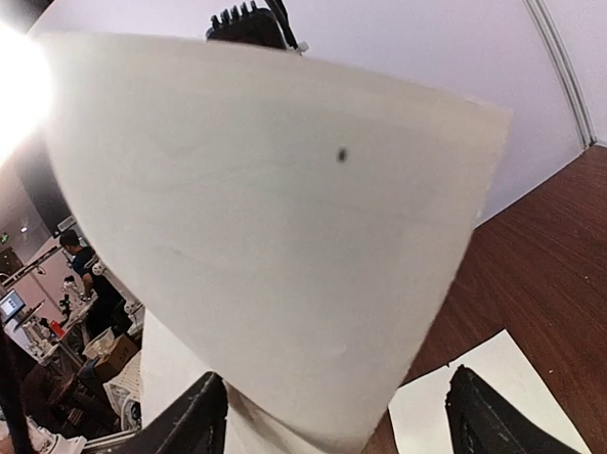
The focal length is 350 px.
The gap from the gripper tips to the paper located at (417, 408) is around 37.0 centimeters.
